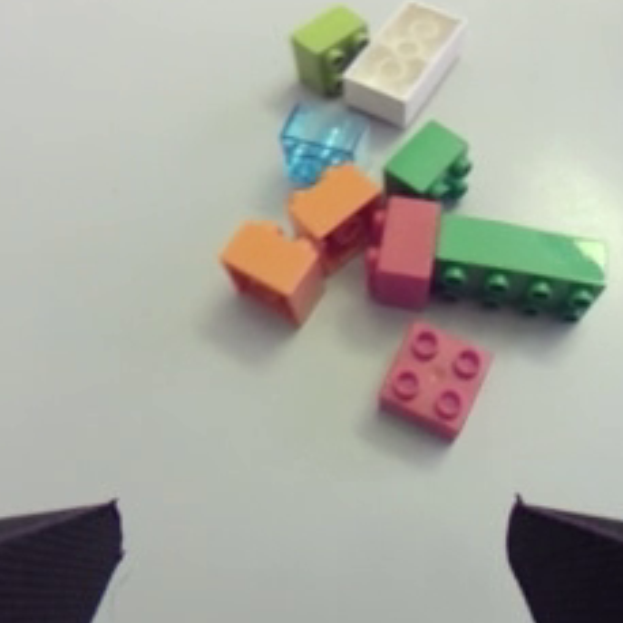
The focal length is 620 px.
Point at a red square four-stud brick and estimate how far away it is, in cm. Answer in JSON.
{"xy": [436, 376], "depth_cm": 21.0}
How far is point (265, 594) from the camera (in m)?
0.21
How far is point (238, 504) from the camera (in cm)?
22.5
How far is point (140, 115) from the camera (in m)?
0.29
